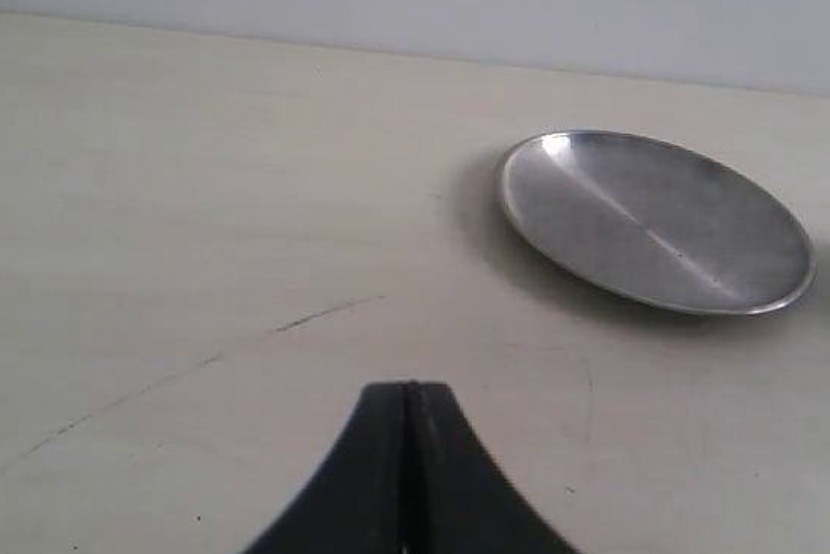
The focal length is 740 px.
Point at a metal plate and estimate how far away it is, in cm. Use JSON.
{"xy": [644, 217], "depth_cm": 50.4}
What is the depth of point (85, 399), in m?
0.326
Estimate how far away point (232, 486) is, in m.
0.301
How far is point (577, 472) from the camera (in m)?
0.328
